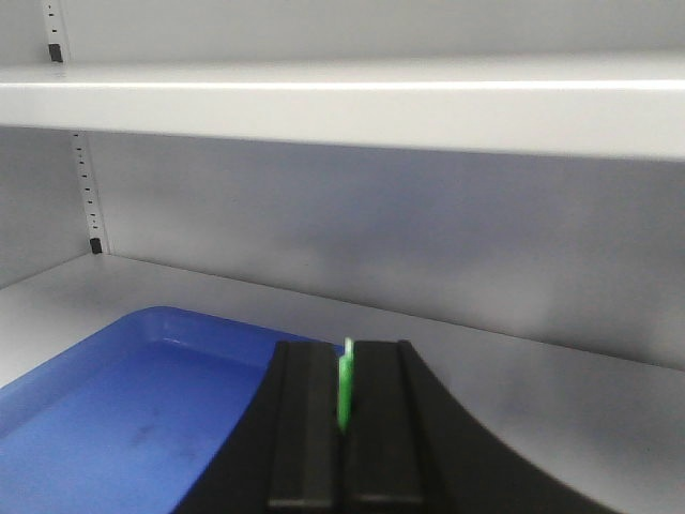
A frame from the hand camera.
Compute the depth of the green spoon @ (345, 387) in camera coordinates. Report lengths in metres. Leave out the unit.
0.10

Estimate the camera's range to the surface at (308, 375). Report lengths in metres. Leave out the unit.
0.10

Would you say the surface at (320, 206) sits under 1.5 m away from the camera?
yes

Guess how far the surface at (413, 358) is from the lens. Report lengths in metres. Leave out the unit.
0.11

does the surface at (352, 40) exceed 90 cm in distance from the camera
no

